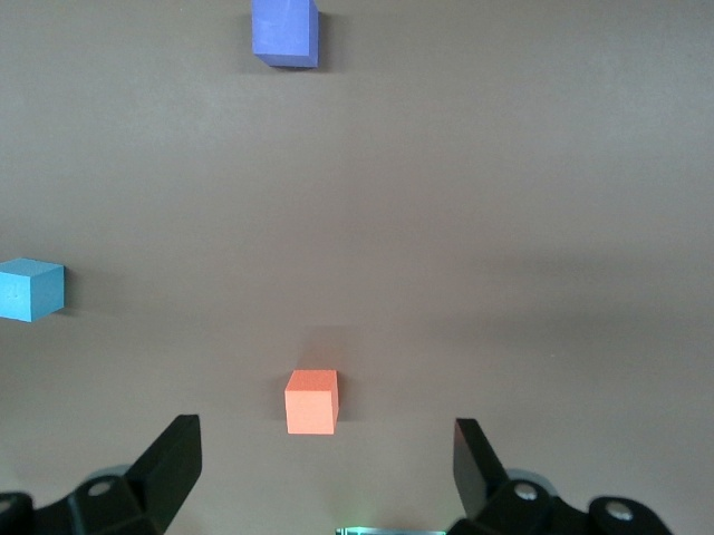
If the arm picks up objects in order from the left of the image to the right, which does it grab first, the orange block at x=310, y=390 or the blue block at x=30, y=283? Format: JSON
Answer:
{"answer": "the blue block"}
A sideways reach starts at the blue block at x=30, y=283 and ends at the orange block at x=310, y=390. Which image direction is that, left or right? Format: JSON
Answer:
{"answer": "right"}
